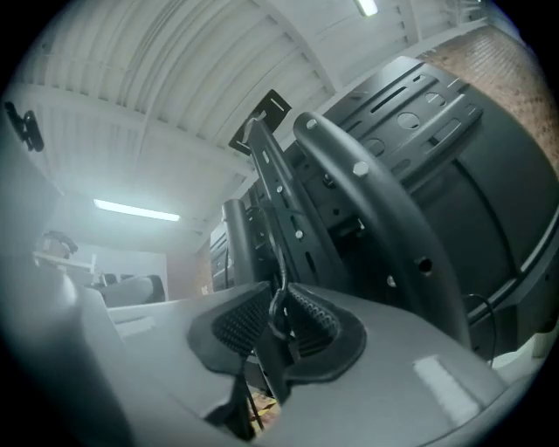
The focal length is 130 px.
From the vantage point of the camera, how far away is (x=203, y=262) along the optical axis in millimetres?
2452

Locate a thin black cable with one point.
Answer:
(278, 308)

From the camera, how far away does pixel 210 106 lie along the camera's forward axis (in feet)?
3.551

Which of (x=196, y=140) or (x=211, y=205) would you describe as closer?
(x=196, y=140)

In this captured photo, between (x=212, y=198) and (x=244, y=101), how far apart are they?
1596 millimetres

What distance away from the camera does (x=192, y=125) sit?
1158mm

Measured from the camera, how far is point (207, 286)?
2142 mm

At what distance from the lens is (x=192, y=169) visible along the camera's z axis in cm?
160.3

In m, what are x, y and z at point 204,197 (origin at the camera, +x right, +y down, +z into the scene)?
(-1.305, -0.387, 2.090)

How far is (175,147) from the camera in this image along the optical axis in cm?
125.9

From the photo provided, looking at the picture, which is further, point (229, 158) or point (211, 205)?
point (211, 205)

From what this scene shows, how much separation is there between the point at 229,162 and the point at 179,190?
97.8 centimetres

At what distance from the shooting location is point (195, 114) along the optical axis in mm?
1076

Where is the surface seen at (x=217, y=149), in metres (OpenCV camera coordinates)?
(-0.814, -0.906, 1.489)

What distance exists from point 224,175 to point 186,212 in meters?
1.079

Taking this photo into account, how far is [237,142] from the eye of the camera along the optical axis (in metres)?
0.482

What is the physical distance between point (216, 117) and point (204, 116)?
130 millimetres
